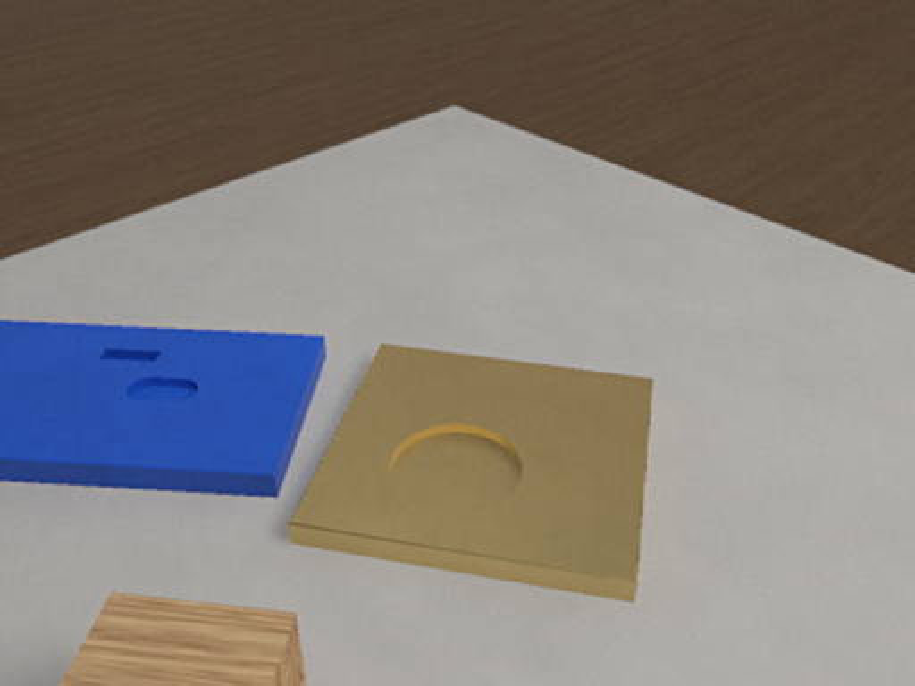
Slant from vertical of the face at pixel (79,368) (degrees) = 90
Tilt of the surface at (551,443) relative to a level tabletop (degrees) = 0
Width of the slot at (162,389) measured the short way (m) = 0.015
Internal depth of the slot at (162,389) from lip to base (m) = 0.004
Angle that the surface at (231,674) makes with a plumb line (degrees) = 90
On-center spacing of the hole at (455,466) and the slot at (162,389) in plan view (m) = 0.120
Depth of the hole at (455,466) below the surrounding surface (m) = 0.004
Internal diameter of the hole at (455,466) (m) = 0.046
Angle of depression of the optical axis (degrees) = 34
